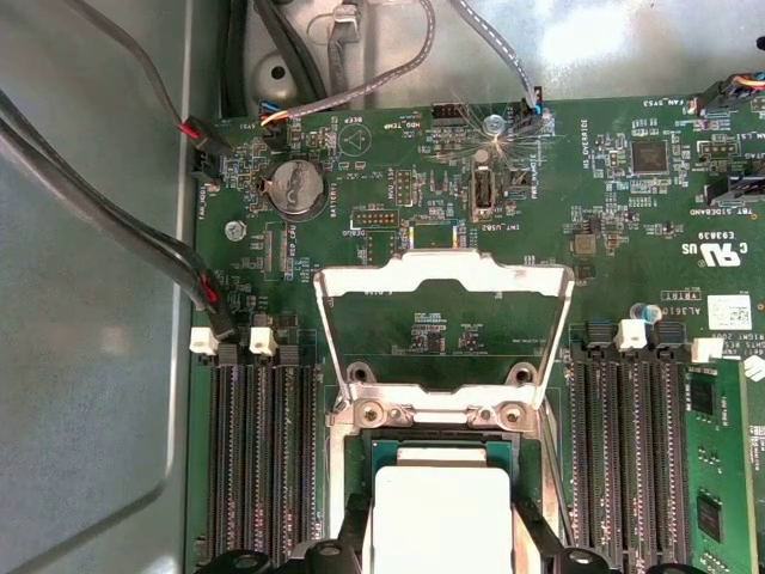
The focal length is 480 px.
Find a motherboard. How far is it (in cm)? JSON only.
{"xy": [634, 191], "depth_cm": 16.0}
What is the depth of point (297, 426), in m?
0.164
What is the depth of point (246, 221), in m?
0.175
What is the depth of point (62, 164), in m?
0.101
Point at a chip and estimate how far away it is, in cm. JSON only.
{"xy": [649, 154], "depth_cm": 16.1}
